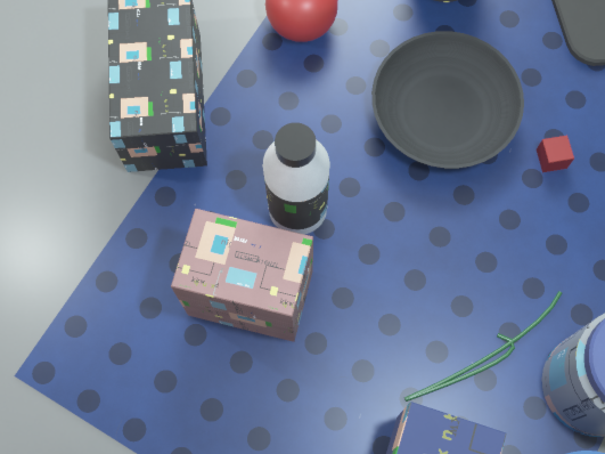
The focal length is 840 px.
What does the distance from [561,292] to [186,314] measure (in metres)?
0.315

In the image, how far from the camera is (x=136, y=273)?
71.8cm

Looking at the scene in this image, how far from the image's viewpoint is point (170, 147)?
0.707m

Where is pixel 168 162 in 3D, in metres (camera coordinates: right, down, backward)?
(-0.117, -0.056, -0.735)

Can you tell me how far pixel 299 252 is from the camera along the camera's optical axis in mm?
624

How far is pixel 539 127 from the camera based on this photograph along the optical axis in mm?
760

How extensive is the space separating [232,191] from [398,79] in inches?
7.10

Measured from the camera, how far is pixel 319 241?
72.6 centimetres

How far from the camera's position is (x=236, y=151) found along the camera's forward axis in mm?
755

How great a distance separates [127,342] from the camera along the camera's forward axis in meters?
0.699

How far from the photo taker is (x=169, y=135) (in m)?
0.685

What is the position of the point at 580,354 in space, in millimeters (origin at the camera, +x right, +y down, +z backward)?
(196, 90, -592)

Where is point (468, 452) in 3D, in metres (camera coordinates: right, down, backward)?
(0.114, 0.154, -0.573)

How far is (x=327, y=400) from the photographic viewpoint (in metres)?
0.682

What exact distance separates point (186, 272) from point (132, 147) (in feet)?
0.456

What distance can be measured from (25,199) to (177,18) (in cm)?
20.5
